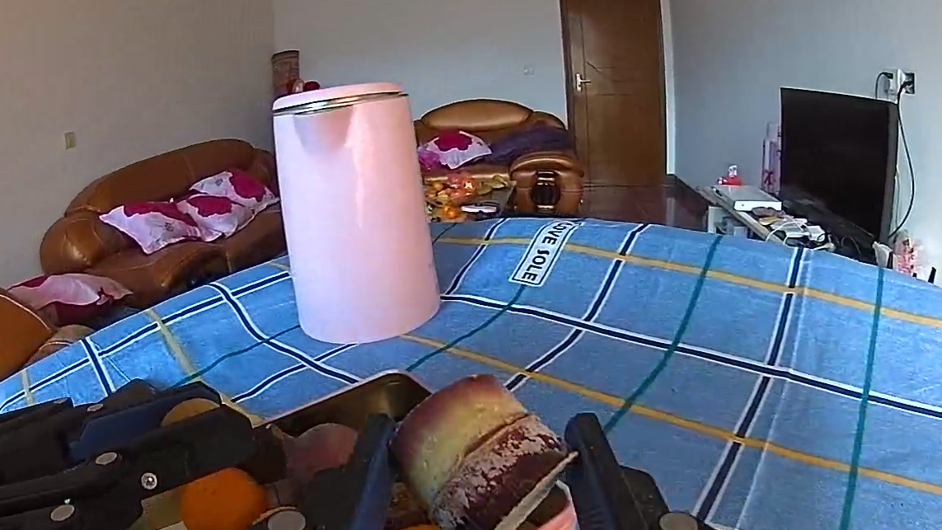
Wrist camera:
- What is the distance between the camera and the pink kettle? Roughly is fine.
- approximately 37 centimetres
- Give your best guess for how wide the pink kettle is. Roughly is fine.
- approximately 12 centimetres
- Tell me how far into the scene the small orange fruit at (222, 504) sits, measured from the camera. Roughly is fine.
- approximately 21 centimetres
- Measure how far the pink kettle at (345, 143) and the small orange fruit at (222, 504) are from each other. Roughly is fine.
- approximately 27 centimetres
